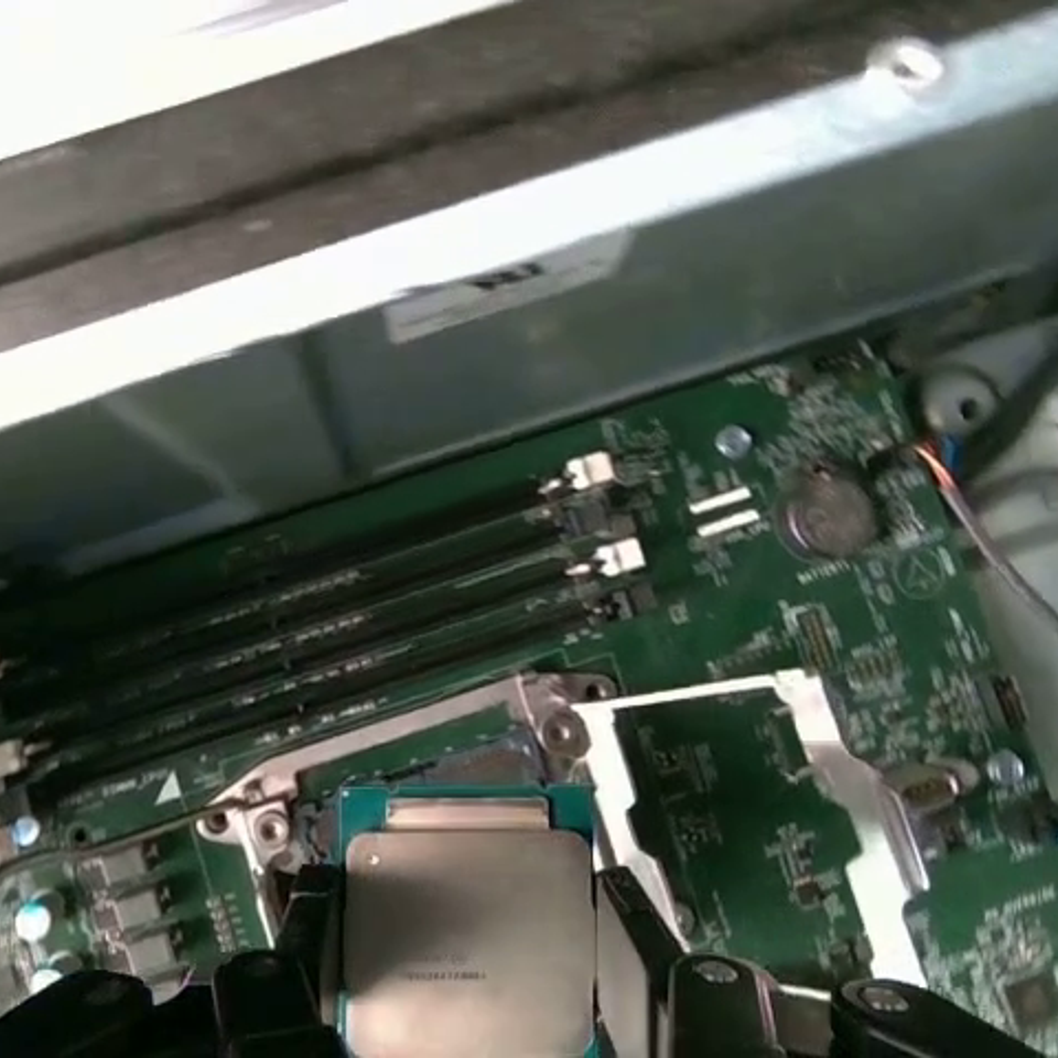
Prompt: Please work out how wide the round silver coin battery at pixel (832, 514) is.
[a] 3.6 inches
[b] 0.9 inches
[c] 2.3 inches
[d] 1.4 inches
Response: [b]

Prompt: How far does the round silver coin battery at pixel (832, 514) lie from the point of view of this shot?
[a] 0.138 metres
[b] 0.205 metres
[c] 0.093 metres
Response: [b]

